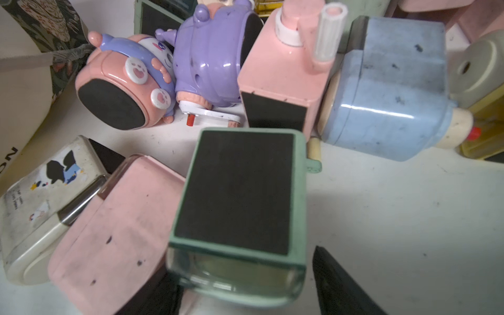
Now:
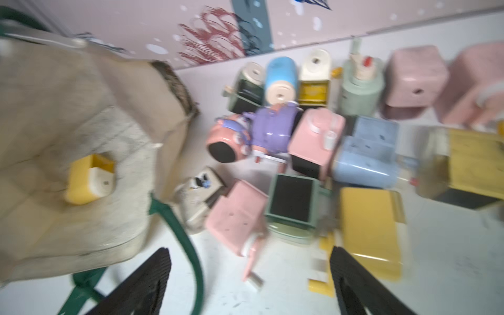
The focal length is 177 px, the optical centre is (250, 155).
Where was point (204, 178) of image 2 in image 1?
[68, 161]
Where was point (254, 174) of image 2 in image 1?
[185, 147]
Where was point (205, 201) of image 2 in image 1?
[58, 214]
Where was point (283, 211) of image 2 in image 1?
[218, 227]
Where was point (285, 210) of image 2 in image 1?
[224, 223]
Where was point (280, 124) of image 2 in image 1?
[220, 41]
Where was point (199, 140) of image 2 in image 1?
hidden
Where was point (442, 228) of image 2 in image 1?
out of view
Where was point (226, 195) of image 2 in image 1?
[104, 195]
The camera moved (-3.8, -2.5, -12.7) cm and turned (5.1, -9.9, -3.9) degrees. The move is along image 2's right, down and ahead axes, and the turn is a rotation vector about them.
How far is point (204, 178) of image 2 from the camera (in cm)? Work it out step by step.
In image 1: (68, 161)
Lens distortion: small
With the camera's turn undone = (68, 161) rotated by (-5.1, 9.9, 3.9) degrees = (121, 165)
Parallax in x = 121 - 204 = -83 px
Pixels from centre = 121 - 250 = -129 px
Depth = (focal length * move right - pixels from centre * move ahead) / parallax = (177 * (-3.8) - (-129) * (-12.7)) / (-83) = (-672.6 - 1638.3) / (-83) = -2310.9 / (-83) = 27.8 cm
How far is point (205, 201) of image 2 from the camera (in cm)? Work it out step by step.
In image 1: (58, 214)
Lens distortion: small
With the camera's turn undone = (58, 214) rotated by (-5.1, 9.9, 3.9) degrees = (107, 211)
Parallax in x = 107 - 205 = -98 px
Pixels from centre = 107 - 250 = -143 px
Depth = (focal length * move right - pixels from centre * move ahead) / parallax = (177 * (-3.8) - (-143) * (-12.7)) / (-98) = (-672.6 - 1816.1) / (-98) = -2488.7 / (-98) = 25.4 cm
